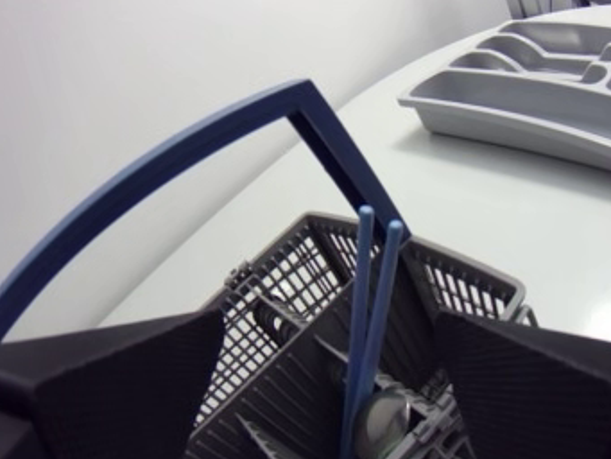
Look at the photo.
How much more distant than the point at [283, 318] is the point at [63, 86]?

26 centimetres

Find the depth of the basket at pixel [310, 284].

26 centimetres

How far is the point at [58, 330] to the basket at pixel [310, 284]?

48 centimetres

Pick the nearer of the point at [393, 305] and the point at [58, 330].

the point at [393, 305]

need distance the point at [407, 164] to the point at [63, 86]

47 centimetres

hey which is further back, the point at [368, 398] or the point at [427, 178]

the point at [427, 178]

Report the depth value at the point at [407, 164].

47 centimetres

